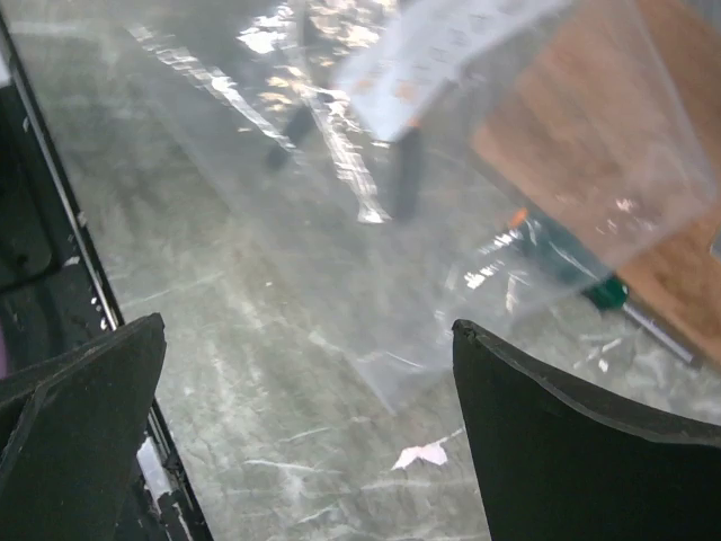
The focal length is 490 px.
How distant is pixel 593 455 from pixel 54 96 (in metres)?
0.324

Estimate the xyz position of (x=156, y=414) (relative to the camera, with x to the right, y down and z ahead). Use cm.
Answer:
(-11.0, 7.7, 25.3)

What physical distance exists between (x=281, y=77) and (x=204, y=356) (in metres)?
0.183

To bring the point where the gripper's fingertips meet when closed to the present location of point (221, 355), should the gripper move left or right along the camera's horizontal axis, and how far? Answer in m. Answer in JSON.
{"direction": "left", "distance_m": 0.061}

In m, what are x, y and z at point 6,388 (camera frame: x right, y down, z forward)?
(-0.066, 0.022, 0.085)

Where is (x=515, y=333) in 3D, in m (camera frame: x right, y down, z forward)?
(0.096, 0.039, 0.312)

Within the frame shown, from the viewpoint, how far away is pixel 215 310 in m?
0.272

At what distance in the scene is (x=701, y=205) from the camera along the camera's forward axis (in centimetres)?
35.2

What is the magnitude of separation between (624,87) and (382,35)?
0.177m

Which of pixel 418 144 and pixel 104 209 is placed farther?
pixel 418 144

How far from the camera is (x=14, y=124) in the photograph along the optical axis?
0.265m

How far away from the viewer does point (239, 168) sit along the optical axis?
11.54 inches

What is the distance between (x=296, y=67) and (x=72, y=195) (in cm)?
16.0

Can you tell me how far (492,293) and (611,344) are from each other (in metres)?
0.086

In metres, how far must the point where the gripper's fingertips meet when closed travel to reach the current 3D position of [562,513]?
0.086

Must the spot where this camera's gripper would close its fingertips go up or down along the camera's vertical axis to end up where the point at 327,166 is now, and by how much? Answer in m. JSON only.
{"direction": "up", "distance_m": 0.084}

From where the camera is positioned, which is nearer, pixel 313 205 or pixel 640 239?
pixel 313 205

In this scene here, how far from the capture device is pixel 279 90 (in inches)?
12.21

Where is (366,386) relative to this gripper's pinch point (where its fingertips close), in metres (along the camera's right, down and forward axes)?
(0.020, 0.049, 0.135)

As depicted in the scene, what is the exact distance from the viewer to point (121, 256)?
266 millimetres

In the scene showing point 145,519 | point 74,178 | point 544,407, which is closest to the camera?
point 544,407

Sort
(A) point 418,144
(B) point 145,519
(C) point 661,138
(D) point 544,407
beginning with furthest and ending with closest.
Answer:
(C) point 661,138, (A) point 418,144, (B) point 145,519, (D) point 544,407

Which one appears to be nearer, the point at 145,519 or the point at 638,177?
the point at 145,519

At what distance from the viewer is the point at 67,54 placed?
0.283 metres

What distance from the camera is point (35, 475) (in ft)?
0.264

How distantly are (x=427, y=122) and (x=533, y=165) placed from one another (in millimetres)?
75

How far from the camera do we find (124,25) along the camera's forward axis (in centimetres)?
29.5
